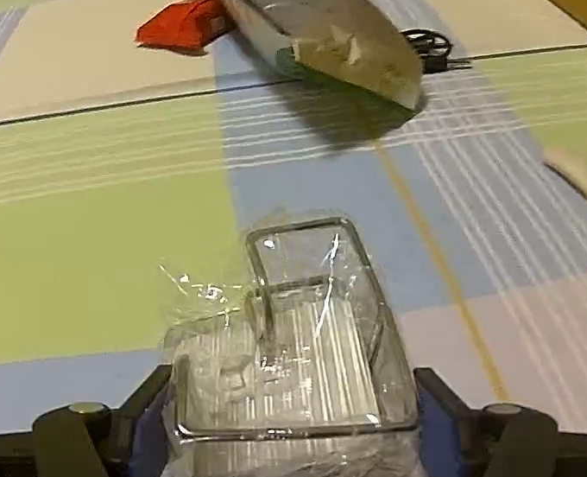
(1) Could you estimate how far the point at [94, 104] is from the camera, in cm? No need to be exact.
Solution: 33
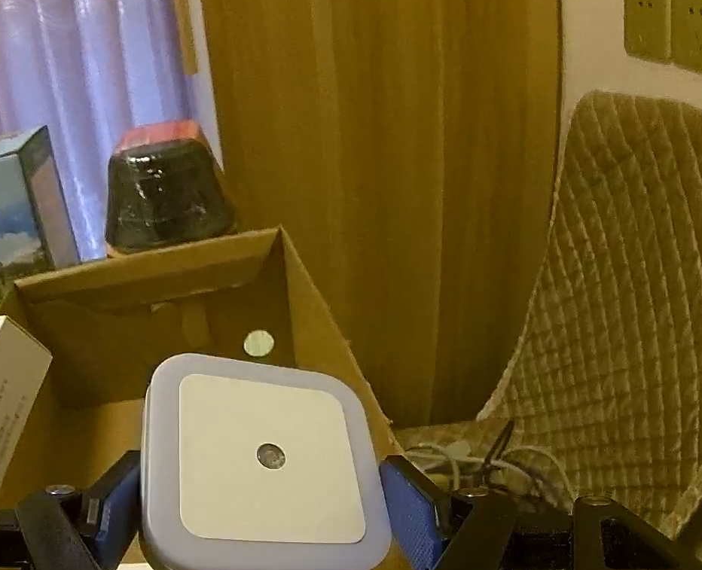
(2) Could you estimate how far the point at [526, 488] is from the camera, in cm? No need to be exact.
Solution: 72
